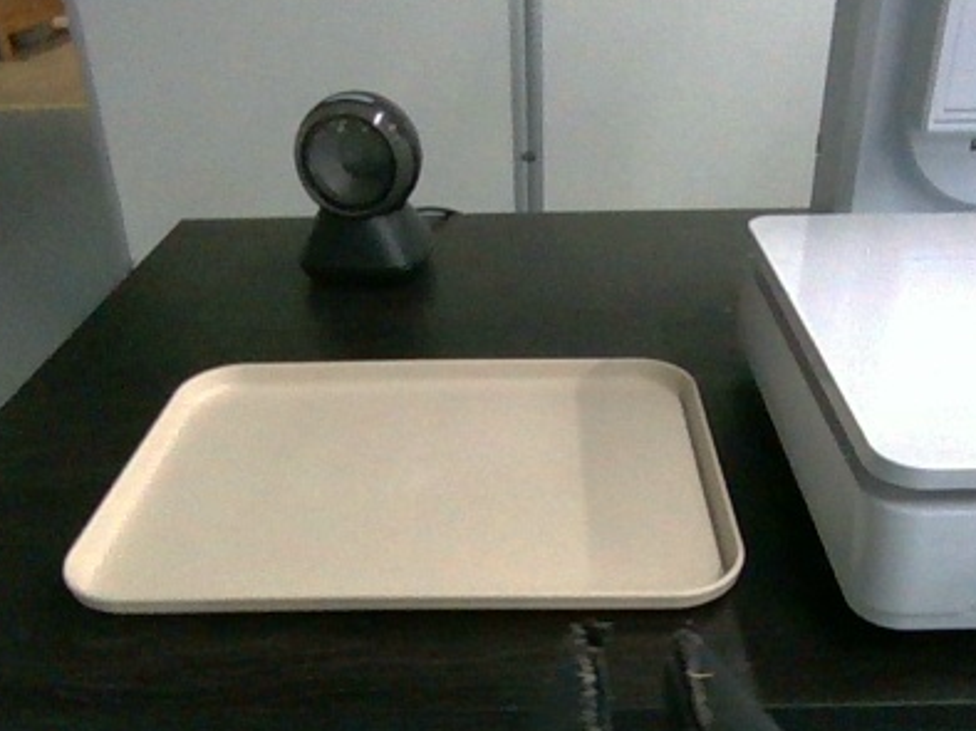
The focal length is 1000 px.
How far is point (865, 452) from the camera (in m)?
0.372
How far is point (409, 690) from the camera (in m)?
0.392
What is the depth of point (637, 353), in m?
0.634
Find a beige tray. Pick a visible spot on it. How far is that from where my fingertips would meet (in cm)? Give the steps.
Where the fingertips would meet: at (628, 668), depth ≈ 10.0 cm
Beige tray: at (338, 481), depth ≈ 51.6 cm
Ahead = object depth − fingertip depth = 51.6 − 10.0 = 41.6 cm
Right of the fingertips ≈ -11.4 cm
Down from the fingertips ≈ -0.2 cm
Distance = √(ahead² + right² + down²) = √(41.6² + (-11.4)² + (-0.2)²) = 43.1 cm
